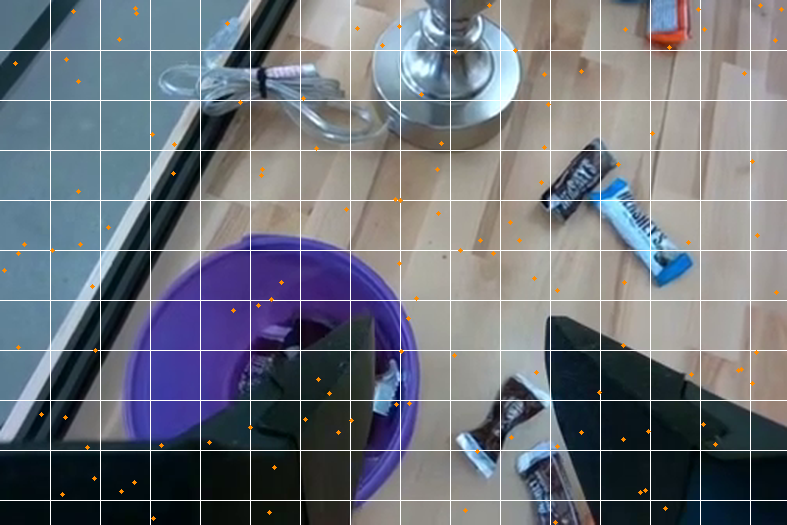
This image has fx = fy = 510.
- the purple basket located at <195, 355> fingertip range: 0.246 metres.
